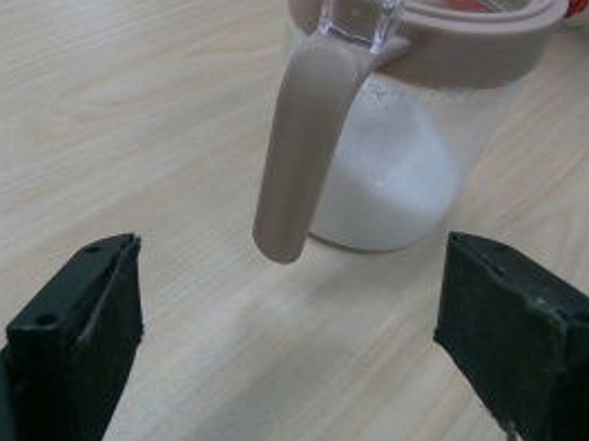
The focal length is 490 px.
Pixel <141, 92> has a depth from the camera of 0.239 meters.
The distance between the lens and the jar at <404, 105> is 0.141 meters.
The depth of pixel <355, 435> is 0.144 meters.
